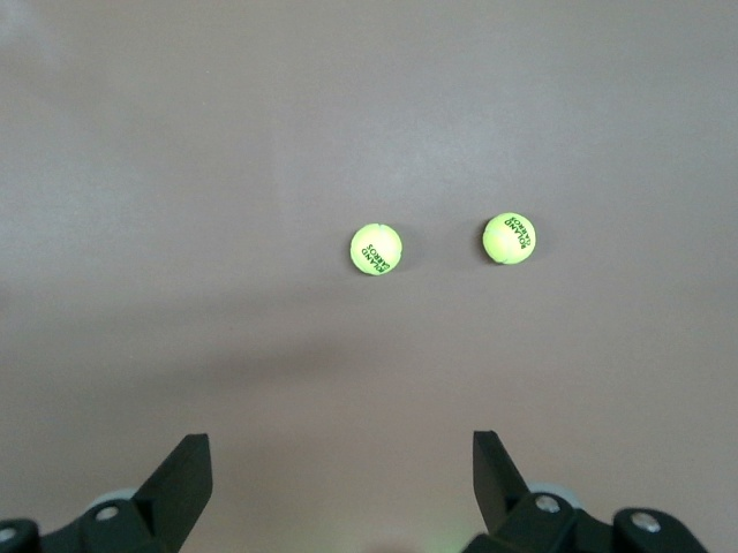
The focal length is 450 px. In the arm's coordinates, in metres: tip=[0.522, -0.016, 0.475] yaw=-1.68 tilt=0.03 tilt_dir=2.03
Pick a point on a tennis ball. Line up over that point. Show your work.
Tennis ball: pixel (375, 244)
Spot straight below the gripper: (368, 276)
Error right in the image ≈ 0.011 m
Error up in the image ≈ 0.048 m
Image right, in the arm's axes = (cos(yaw), sin(yaw)) = (cos(-1.68), sin(-1.68)) = (-0.109, -0.994)
Image up, in the arm's axes = (-sin(yaw), cos(yaw)) = (0.994, -0.109)
Move = error right × image right + error up × image up = 0.011 × (-0.109, -0.994) + 0.048 × (0.994, -0.109) = (0.047, -0.016) m
Goal = tip + move = (0.522, -0.016) + (0.047, -0.016) = (0.569, -0.032) m
Length of the move = √(0.047² + (-0.016)²) = 0.050 m
Lined up to begin with (within 0.02 m)? 0.050 ≥ 0.02, so no
